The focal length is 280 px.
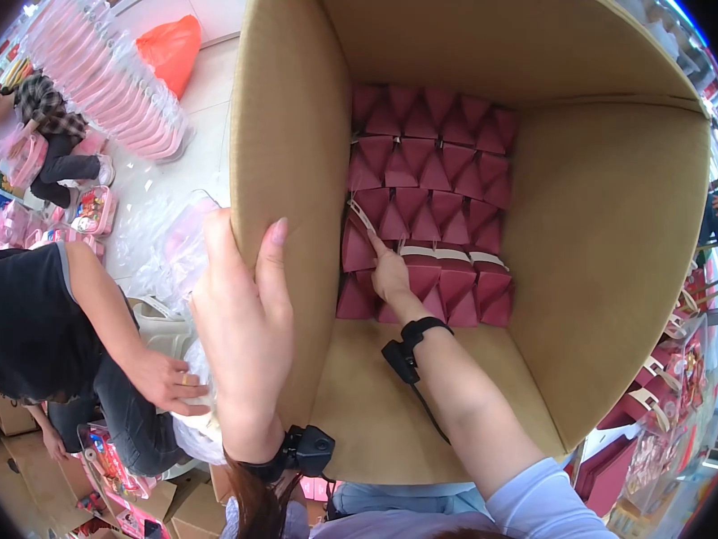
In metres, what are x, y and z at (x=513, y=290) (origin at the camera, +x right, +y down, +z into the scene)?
(0.358, 0.048, 0.567)

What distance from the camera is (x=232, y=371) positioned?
0.148 meters

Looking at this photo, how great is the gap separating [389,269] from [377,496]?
0.407 m

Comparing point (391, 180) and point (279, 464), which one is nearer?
point (279, 464)

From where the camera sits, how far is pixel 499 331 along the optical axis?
57.2cm

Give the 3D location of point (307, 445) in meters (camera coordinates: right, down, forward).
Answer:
(-0.043, 0.150, 0.196)

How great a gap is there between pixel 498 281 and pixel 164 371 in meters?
0.636

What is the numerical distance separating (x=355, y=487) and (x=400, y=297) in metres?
0.361

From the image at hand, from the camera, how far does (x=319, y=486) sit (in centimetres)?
59.3

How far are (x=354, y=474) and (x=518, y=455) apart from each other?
21.1cm

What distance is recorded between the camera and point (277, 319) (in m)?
0.160

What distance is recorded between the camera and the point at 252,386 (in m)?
0.152

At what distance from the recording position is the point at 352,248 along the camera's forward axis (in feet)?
1.748

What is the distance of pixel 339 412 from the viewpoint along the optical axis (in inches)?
14.80

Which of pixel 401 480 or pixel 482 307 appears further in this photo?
pixel 482 307

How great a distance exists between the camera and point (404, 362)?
37.3cm

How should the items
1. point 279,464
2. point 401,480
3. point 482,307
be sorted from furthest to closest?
point 482,307
point 401,480
point 279,464

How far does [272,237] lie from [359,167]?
1.637 ft

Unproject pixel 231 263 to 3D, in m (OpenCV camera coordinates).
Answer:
(-0.070, -0.003, 0.140)

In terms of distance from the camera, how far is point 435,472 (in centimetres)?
29.3

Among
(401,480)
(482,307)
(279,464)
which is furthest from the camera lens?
(482,307)

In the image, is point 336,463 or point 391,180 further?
point 391,180

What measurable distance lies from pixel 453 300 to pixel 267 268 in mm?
490
